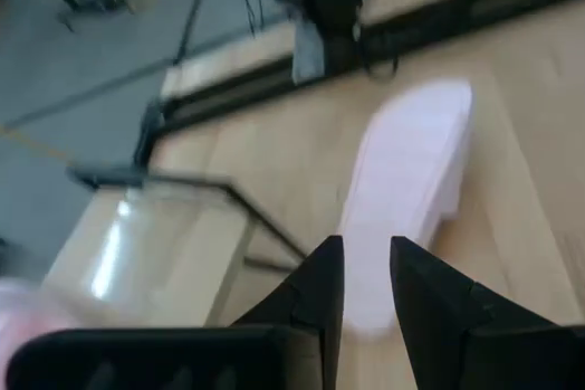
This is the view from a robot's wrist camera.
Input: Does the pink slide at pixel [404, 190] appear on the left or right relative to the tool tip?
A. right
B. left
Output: A
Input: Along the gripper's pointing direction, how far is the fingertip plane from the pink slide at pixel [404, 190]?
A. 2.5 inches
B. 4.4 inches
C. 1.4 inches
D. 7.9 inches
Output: D
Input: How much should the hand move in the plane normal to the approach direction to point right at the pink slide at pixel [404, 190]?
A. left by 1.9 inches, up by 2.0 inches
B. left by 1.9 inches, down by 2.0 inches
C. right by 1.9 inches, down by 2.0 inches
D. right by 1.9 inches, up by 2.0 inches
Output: C
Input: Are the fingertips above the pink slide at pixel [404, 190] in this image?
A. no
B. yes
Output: A
